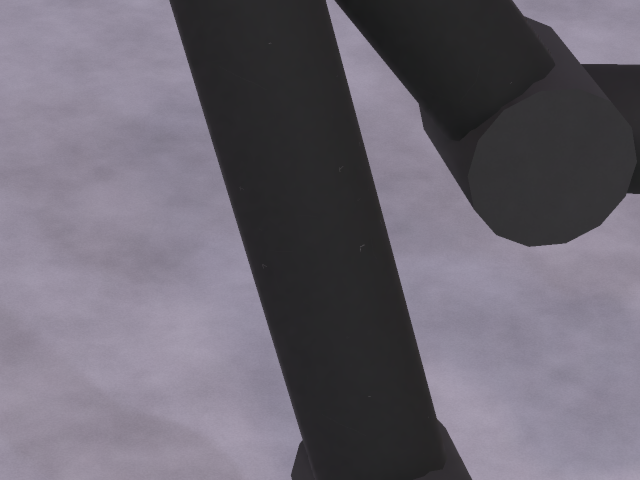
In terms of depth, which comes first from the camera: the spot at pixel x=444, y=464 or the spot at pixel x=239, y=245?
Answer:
spot at pixel x=444, y=464
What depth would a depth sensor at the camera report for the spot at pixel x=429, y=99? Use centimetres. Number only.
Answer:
69.8
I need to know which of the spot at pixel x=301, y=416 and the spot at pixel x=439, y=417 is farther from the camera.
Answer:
spot at pixel x=439, y=417
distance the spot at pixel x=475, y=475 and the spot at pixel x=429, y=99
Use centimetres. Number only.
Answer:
28.4
